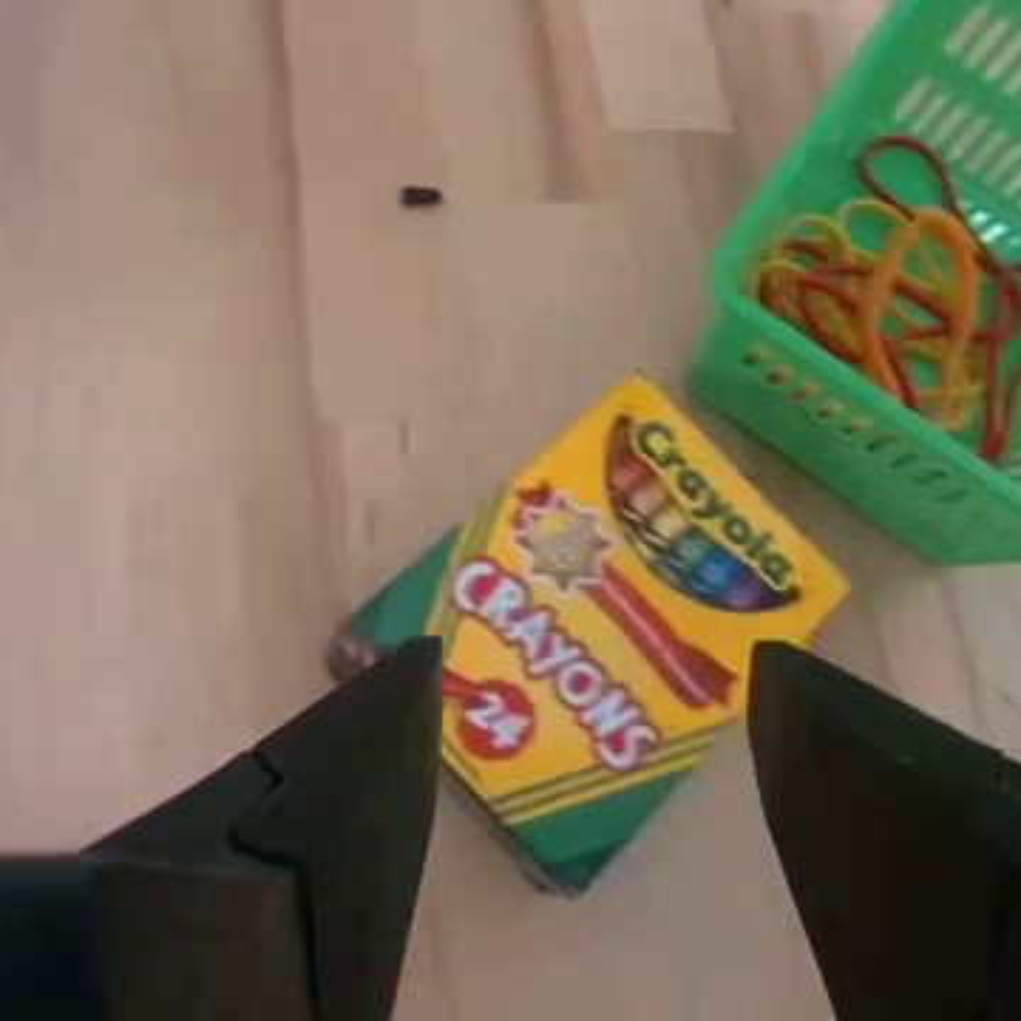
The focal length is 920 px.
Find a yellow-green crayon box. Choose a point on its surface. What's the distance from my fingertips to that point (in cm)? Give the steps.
Where the fingertips would meet: at (617, 674), depth ≈ 10.9 cm
Yellow-green crayon box: at (619, 628), depth ≈ 19.9 cm
Ahead = object depth − fingertip depth = 19.9 − 10.9 = 9.0 cm
Right of the fingertips ≈ 0.9 cm
Down from the fingertips ≈ 0.5 cm
Distance = √(ahead² + right² + down²) = √(9.0² + 0.9² + 0.5²) = 9.1 cm
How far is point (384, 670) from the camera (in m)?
0.094
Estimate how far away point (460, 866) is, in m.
0.203
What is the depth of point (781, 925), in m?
0.213
